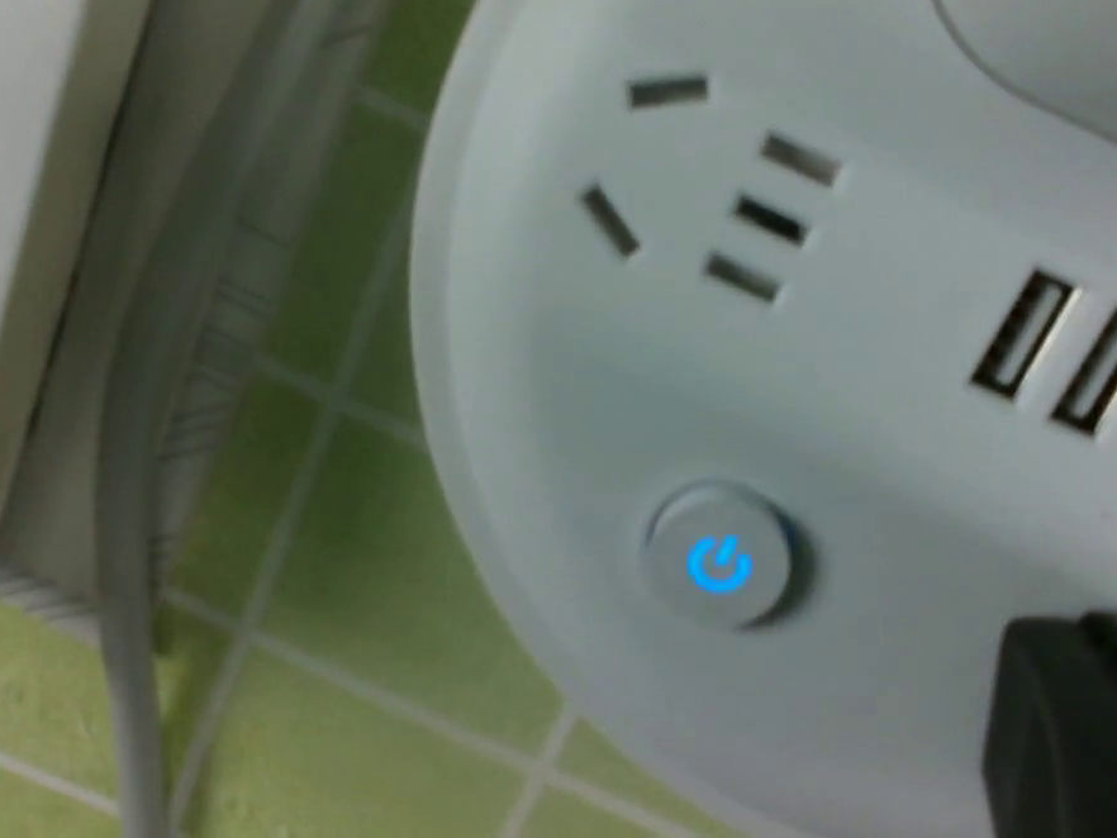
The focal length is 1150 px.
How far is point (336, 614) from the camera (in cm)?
16.5
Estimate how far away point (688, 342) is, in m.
0.12
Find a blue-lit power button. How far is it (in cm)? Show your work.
Position in the image: (716, 557)
Edge pixels: (649, 531), (789, 577)
Size in the image = sqrt((789 - 649)^2 + (577 - 531)^2) = 147 px
Actual size: about 1.5 cm
Depth = focal length * actual size / size in the image = 1150 * 1.5 / 147 = 11.7 cm
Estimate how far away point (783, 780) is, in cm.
13.1
